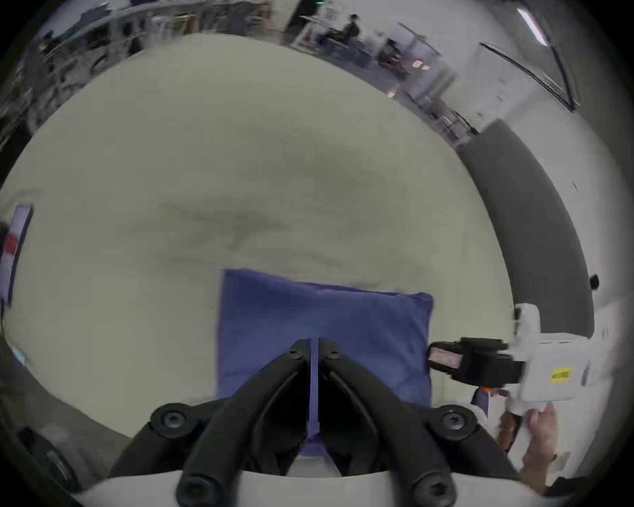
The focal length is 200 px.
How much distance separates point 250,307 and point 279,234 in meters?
0.106

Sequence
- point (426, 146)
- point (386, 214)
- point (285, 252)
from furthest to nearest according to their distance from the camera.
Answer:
point (426, 146) > point (386, 214) > point (285, 252)

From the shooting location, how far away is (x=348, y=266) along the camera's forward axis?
0.276 metres

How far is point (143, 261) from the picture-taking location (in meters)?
0.162

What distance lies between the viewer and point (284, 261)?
0.238 meters

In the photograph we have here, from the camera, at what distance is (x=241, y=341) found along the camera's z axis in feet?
0.518

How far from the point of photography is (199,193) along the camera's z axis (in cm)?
21.9

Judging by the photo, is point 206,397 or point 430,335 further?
point 430,335

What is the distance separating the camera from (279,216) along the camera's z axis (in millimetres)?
258

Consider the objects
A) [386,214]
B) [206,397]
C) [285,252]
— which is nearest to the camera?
[206,397]

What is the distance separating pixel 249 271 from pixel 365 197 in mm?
252

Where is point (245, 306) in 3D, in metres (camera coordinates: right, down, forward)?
(-0.069, 0.051, 0.177)

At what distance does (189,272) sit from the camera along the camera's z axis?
184 millimetres

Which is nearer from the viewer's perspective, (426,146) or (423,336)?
(423,336)

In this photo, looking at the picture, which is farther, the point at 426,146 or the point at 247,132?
the point at 426,146

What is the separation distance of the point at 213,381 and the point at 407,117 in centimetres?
127.2

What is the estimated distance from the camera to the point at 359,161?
1.303 feet

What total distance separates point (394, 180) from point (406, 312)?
1.025ft

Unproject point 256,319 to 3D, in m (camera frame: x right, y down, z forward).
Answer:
(-0.055, 0.060, 0.166)

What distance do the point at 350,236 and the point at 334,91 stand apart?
62.6cm

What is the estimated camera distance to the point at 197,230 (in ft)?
0.668

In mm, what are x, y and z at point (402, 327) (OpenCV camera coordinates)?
(132, 115, 271)

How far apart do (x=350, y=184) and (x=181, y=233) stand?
0.957 ft
